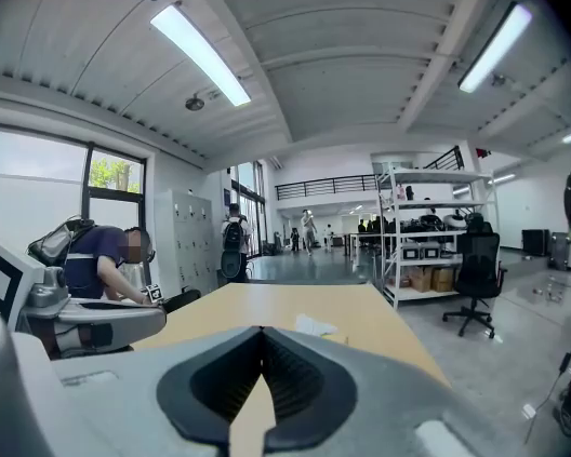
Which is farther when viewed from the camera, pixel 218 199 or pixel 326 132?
pixel 218 199

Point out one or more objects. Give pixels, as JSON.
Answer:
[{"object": "tissue", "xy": [314, 323]}]

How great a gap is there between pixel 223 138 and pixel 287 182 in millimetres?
2875

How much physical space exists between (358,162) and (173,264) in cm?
523.1

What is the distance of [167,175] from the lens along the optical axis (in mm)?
2131

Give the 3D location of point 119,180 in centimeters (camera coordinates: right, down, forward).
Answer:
(-225.5, -73.8, 158.2)

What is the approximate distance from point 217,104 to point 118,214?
195.1 cm

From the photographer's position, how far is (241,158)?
281.6 cm

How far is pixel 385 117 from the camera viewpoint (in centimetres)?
217.4

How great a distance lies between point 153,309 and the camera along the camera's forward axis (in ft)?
0.394

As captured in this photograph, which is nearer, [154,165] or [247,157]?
[154,165]

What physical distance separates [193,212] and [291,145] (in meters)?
1.890

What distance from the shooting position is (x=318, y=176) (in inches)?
194.09

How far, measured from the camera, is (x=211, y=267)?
2423 mm

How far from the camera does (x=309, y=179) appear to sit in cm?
499.0

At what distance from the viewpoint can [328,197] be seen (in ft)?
15.847

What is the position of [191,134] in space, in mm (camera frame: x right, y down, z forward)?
(-1398, -1503, 2141)

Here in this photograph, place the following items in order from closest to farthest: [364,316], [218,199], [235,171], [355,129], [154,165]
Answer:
[364,316]
[154,165]
[355,129]
[218,199]
[235,171]
